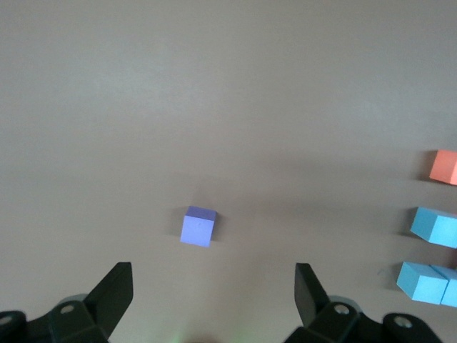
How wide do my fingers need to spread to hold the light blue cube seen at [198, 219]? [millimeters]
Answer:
I'd say 61 millimeters.
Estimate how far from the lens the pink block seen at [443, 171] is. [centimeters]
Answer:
The depth is 55.6 centimeters.
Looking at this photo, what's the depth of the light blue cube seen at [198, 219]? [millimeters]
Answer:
It's roughly 559 millimeters from the lens.
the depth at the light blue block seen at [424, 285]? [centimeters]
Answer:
Estimated at 58.2 centimeters.
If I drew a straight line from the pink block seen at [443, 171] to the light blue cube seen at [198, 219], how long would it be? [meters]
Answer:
They're about 0.506 meters apart.
